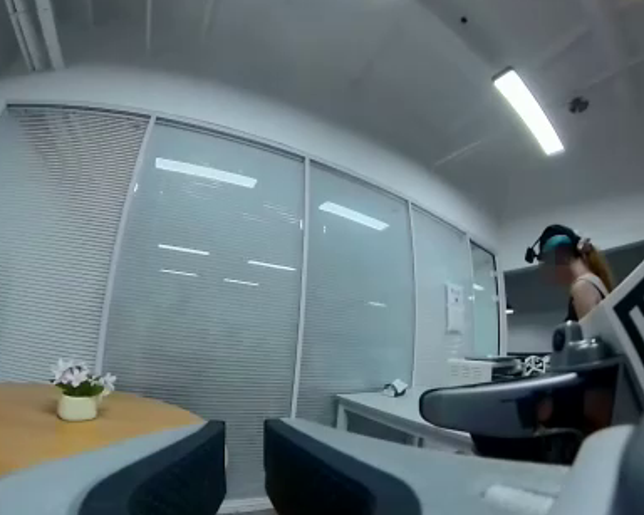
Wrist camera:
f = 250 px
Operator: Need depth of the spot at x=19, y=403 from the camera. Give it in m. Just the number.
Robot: 0.33
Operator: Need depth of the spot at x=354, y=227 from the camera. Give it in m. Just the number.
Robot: 2.03
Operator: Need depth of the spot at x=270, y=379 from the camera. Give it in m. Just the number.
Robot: 1.33
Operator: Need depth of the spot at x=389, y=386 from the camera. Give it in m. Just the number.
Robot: 1.62
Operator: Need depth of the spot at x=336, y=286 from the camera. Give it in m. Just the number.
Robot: 1.77
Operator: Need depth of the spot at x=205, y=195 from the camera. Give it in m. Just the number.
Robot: 1.40
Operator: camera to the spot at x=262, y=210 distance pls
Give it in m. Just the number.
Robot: 1.59
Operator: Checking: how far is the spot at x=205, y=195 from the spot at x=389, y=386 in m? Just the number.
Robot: 1.71
